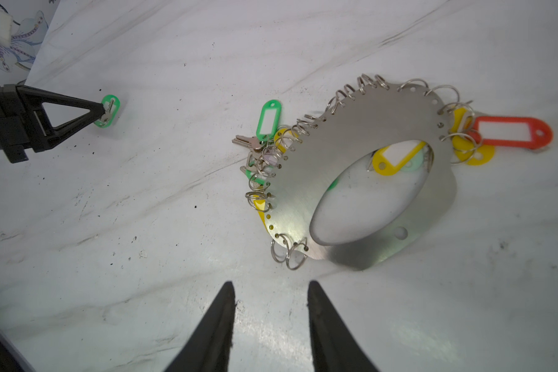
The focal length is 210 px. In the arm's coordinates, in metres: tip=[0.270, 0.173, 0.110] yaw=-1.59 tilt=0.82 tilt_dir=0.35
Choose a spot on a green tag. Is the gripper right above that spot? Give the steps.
Green tag: pixel (267, 119)
Where the gripper would land: (307, 267)
Error right in the image ≈ -0.034 m
Error up in the image ≈ 0.140 m
Image right, in the arm's axes = (cos(yaw), sin(yaw)) = (cos(-1.59), sin(-1.59)) = (-0.019, -1.000)
Image up, in the arm's axes = (-sin(yaw), cos(yaw)) = (1.000, -0.019)
Move = error right × image right + error up × image up = -0.034 × (-0.019, -1.000) + 0.140 × (1.000, -0.019) = (0.141, 0.031) m
Goal = tip + move = (0.270, 0.173) + (0.141, 0.031) = (0.411, 0.204) m
Distance to move = √(0.141² + 0.031²) = 0.144 m
Lined up (within 0.02 m)? 0.144 ≥ 0.02, so no
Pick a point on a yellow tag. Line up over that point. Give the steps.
Yellow tag: pixel (395, 159)
Where the gripper would land: (307, 267)
Error right in the image ≈ 0.079 m
Error up in the image ≈ 0.083 m
Image right, in the arm's axes = (cos(yaw), sin(yaw)) = (cos(-1.59), sin(-1.59)) = (-0.019, -1.000)
Image up, in the arm's axes = (-sin(yaw), cos(yaw)) = (1.000, -0.019)
Move = error right × image right + error up × image up = 0.079 × (-0.019, -1.000) + 0.083 × (1.000, -0.019) = (0.081, -0.081) m
Goal = tip + move = (0.270, 0.173) + (0.081, -0.081) = (0.351, 0.092) m
Distance to move = √(0.081² + (-0.081)²) = 0.115 m
Lined up to begin with (within 0.02 m)? 0.115 ≥ 0.02, so no
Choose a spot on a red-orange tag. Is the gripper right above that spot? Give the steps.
Red-orange tag: pixel (510, 132)
Where the gripper would land: (307, 267)
Error right in the image ≈ 0.156 m
Error up in the image ≈ 0.092 m
Image right, in the arm's axes = (cos(yaw), sin(yaw)) = (cos(-1.59), sin(-1.59)) = (-0.019, -1.000)
Image up, in the arm's axes = (-sin(yaw), cos(yaw)) = (1.000, -0.019)
Move = error right × image right + error up × image up = 0.156 × (-0.019, -1.000) + 0.092 × (1.000, -0.019) = (0.089, -0.158) m
Goal = tip + move = (0.270, 0.173) + (0.089, -0.158) = (0.359, 0.015) m
Distance to move = √(0.089² + (-0.158)²) = 0.181 m
Lined up (within 0.02 m)? 0.181 ≥ 0.02, so no
